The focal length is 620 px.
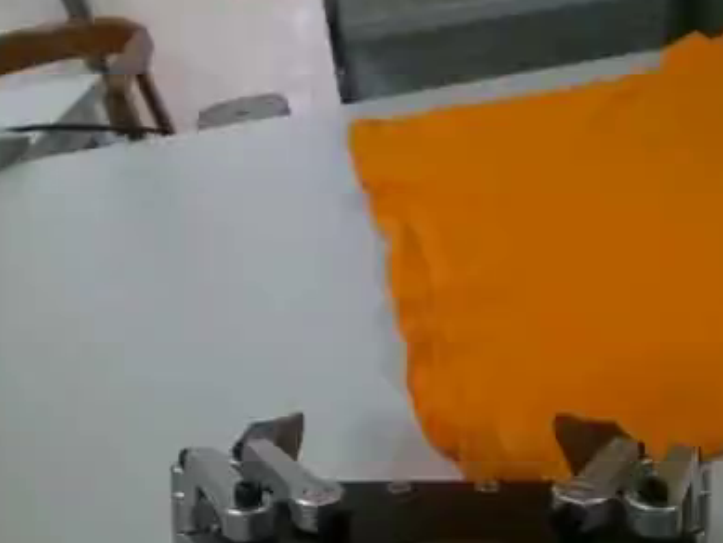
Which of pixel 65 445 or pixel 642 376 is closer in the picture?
pixel 642 376

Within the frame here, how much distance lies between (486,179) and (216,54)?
1591 millimetres

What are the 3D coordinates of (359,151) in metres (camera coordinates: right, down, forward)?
(-0.001, -0.102, 0.522)

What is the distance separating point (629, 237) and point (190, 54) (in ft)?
5.699

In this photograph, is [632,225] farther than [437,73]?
No

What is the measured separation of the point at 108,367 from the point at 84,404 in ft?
0.088

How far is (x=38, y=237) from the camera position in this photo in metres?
0.494

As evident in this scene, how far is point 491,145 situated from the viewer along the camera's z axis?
493mm

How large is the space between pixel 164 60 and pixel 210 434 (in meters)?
1.786

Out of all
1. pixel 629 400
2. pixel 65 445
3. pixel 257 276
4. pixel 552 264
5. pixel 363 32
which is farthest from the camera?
pixel 363 32

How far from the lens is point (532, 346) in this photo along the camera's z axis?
0.949 feet

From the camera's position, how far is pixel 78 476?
0.275 meters

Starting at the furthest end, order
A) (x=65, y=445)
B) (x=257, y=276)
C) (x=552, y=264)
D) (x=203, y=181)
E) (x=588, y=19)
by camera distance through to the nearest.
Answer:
(x=588, y=19), (x=203, y=181), (x=257, y=276), (x=552, y=264), (x=65, y=445)

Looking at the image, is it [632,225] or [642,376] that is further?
[632,225]

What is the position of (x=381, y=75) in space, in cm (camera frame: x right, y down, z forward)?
(5.7, -52.6, 164.7)

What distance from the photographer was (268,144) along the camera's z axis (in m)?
0.582

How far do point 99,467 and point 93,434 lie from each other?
0.024 meters

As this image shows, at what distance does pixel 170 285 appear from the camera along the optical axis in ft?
1.305

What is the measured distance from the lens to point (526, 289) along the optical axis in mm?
328

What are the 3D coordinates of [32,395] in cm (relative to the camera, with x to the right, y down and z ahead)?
(-17.1, 6.5, 32.8)

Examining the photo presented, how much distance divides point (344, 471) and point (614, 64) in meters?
0.542

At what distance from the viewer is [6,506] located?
26.7cm

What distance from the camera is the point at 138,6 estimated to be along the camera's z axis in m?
1.763
